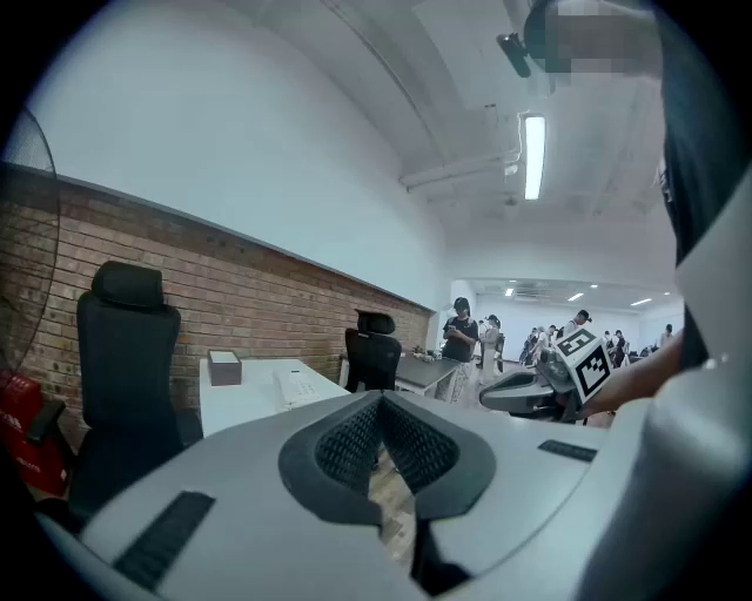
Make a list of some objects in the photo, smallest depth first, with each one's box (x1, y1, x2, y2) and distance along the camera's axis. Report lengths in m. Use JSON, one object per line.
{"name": "small grey box", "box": [208, 350, 242, 386], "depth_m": 0.553}
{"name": "white paper sheet", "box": [209, 351, 239, 363], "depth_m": 0.599}
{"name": "black office chair", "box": [345, 311, 402, 392], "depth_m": 1.201}
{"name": "grey desk", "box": [340, 352, 461, 398], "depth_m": 1.279}

